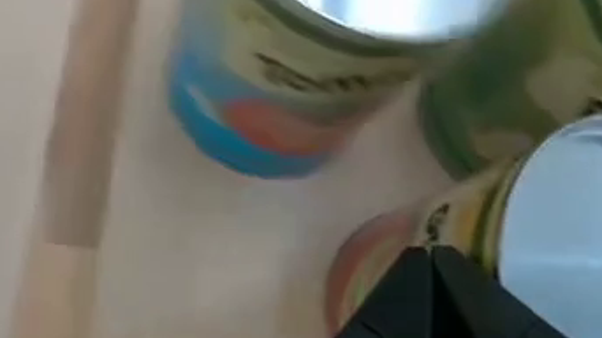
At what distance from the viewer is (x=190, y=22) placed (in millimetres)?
143

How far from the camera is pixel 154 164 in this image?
18.4 cm

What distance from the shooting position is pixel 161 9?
199 millimetres

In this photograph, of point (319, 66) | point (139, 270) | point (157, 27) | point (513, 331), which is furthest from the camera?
point (157, 27)

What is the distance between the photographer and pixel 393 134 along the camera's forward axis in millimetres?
209

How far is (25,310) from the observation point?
0.672ft

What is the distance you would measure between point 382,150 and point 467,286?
0.413 ft

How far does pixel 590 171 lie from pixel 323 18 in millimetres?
69

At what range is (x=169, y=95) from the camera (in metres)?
0.189

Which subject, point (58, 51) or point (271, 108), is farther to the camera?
point (58, 51)

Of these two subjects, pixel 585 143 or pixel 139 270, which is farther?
pixel 139 270

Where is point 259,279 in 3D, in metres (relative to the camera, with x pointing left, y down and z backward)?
(0.013, 0.035, -0.182)

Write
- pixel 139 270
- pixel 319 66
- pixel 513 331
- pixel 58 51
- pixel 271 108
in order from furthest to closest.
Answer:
1. pixel 58 51
2. pixel 139 270
3. pixel 271 108
4. pixel 319 66
5. pixel 513 331

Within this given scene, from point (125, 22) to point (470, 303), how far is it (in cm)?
20.7

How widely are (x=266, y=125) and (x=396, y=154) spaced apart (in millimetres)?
68

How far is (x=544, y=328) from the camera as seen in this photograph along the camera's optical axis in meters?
0.068

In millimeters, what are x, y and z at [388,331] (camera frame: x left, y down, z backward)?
(-11, 20, -69)

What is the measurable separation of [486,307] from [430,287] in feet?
0.034

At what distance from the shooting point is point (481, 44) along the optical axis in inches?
6.98

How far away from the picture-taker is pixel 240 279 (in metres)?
0.180

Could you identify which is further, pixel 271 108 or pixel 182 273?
pixel 182 273

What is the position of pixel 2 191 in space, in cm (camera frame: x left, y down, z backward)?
(10.4, 0.8, -21.4)

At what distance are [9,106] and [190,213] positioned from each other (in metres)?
0.090
